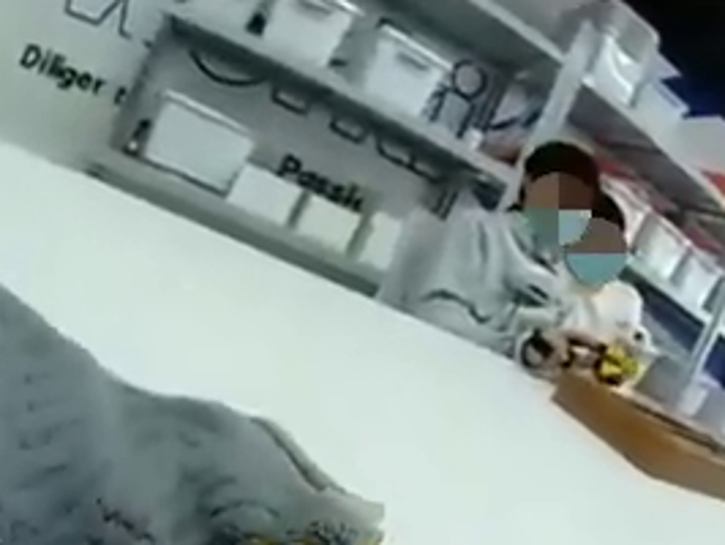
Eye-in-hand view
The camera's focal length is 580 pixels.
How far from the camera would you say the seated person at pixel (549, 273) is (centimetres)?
140
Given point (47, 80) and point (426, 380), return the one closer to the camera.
point (426, 380)
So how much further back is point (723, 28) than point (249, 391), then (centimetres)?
216
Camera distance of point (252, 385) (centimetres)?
34
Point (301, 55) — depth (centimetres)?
187
